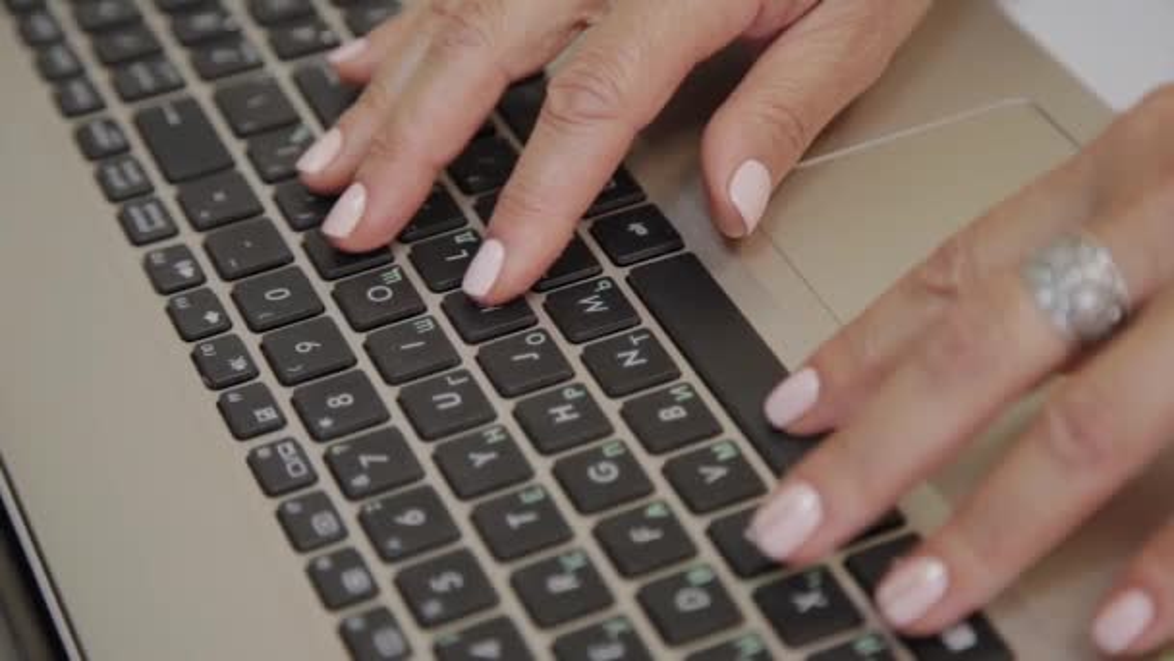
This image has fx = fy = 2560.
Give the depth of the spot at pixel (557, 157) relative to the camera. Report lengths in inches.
24.4
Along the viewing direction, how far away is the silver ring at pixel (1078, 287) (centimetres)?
54.8
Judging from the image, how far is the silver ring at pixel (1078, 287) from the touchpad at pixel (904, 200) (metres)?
0.085
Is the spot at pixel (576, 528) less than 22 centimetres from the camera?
no
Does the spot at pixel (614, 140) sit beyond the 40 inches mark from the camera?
no
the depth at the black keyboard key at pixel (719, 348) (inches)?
23.0
